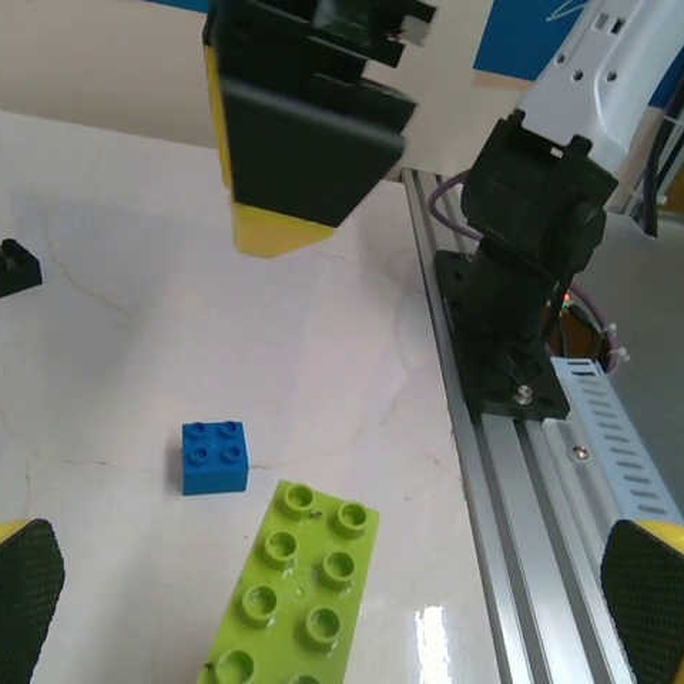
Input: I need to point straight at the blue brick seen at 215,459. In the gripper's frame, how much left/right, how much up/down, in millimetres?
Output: left 55 and down 100
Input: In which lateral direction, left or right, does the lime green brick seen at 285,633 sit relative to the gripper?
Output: left
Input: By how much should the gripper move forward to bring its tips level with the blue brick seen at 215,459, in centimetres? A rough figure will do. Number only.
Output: 15
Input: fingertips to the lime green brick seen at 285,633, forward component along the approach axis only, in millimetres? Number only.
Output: 19
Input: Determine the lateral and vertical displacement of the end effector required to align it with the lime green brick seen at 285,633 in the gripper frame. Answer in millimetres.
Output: left 10 and down 46
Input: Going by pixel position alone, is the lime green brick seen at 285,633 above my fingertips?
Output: no
